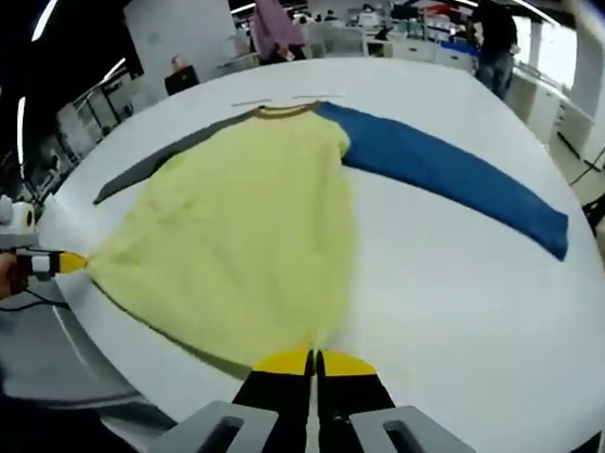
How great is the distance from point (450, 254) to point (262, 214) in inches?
6.89

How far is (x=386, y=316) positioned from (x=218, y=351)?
0.128 m

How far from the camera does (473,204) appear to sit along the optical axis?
19.3cm

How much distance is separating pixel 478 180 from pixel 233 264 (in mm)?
280

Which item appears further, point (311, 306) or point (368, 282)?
point (368, 282)

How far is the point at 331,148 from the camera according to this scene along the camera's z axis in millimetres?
266

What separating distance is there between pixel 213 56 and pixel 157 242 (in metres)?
2.945

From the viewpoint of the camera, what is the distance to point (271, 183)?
243mm

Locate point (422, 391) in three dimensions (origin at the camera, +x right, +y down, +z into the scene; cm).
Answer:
(8.2, 11.2, 11.1)

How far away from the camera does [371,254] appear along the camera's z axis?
0.607ft

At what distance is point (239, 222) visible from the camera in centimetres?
21.2

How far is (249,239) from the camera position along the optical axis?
7.73 inches

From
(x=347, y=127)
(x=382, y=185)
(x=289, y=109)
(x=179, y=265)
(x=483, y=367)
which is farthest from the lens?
(x=289, y=109)

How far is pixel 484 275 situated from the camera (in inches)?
5.88

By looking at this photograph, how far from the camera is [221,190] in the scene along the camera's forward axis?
0.251 meters

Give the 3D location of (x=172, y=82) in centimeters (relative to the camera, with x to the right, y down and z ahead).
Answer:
(-150.7, -170.9, 197.7)

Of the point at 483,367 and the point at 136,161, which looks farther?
the point at 136,161
